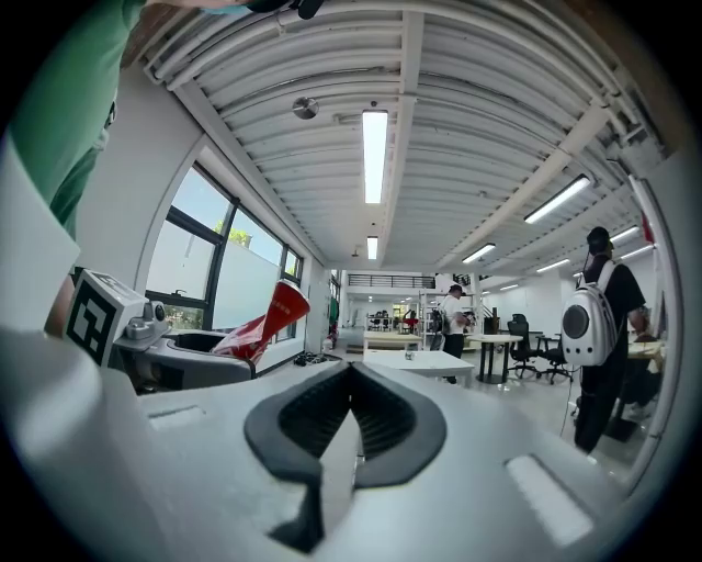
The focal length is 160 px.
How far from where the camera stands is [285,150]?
150.7cm

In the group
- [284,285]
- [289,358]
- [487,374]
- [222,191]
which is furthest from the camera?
[289,358]

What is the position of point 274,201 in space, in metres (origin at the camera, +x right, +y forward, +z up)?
(-1.227, 2.242, 1.235)

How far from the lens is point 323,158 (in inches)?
64.77

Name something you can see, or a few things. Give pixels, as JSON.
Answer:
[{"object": "can", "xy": [267, 319]}]

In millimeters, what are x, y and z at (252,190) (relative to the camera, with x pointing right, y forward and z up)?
(-1358, 1830, 1219)

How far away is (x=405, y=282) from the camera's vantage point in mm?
5560

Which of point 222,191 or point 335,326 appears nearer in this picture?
point 222,191

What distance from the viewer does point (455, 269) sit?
4.655 metres

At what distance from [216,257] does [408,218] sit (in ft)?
9.893

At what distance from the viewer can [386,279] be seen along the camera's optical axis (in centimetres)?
565.5

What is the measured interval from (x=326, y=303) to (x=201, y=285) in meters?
2.942

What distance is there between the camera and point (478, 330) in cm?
427.8

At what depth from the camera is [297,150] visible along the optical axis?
152.2cm

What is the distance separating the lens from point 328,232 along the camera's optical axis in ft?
11.338

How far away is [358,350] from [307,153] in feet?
14.443

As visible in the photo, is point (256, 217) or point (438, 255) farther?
point (438, 255)

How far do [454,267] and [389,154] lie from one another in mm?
4249
